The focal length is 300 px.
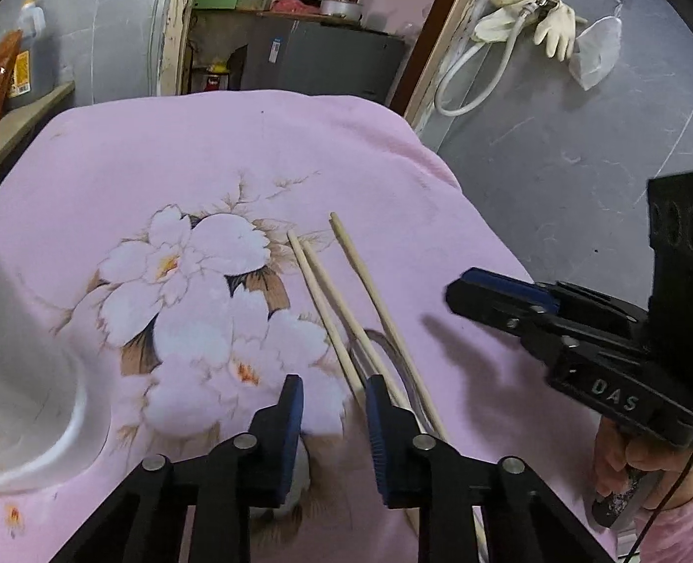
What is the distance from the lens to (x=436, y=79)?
2.384 ft

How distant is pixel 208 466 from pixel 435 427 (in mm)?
110

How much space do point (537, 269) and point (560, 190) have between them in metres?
0.223

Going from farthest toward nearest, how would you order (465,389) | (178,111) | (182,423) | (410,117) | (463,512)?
(410,117)
(178,111)
(465,389)
(182,423)
(463,512)

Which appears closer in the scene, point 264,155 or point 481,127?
point 264,155

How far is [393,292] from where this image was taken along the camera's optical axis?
182 millimetres

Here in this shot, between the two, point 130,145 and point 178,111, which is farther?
point 178,111

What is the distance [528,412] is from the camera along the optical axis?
6.03 inches

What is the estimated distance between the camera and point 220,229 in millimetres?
169

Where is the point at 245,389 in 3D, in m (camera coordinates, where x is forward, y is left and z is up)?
(0.115, 0.042, -0.044)

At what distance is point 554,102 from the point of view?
21.45 inches

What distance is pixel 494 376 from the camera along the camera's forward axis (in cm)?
16.3

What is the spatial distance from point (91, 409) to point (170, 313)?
60 mm

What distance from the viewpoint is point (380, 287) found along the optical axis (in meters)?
0.182

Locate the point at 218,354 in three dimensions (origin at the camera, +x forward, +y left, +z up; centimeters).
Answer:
(12.1, 5.5, -3.1)

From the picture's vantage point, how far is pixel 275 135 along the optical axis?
263 mm

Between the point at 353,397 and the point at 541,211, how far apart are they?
777 mm

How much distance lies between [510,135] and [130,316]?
0.921 m

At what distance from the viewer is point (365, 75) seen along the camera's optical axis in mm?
1014

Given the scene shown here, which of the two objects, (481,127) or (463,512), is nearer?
(463,512)

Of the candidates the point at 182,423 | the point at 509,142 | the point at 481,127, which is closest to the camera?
the point at 182,423

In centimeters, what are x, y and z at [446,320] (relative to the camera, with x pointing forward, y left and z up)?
(18.0, -6.2, -2.4)

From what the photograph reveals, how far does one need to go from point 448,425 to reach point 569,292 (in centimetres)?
11.1
